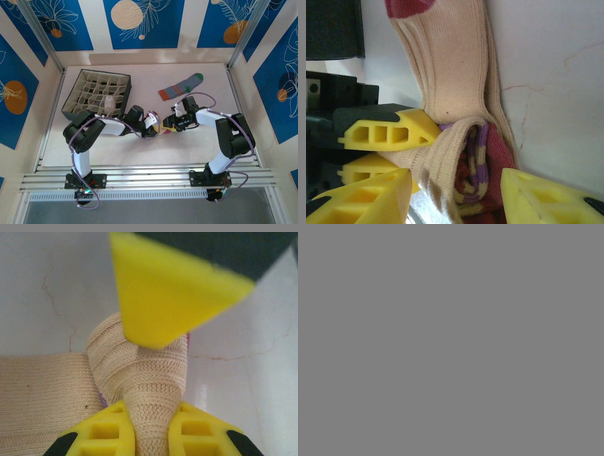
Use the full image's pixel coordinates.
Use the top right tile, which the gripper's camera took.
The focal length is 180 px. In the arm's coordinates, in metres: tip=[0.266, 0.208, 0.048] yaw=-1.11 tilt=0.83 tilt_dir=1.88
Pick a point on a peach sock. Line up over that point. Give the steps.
Peach sock: pixel (450, 70)
Going straight down, the gripper lands at: (456, 177)
Error right in the picture ≈ -0.034 m
Error up in the picture ≈ 0.048 m
Picture right, in the arm's axes = (cos(yaw), sin(yaw)) = (cos(-1.11), sin(-1.11)) = (0.445, -0.896)
Picture up, in the arm's axes = (-sin(yaw), cos(yaw)) = (0.896, 0.445)
Move = error right × picture right + error up × picture up = -0.034 × (0.445, -0.896) + 0.048 × (0.896, 0.445) = (0.028, 0.052) m
Target = tip + move = (0.266, 0.208) + (0.028, 0.052) = (0.294, 0.260) m
Length of the move = √(0.028² + 0.052²) = 0.059 m
Lined up before moving (within 0.02 m)? 0.059 ≥ 0.02, so no
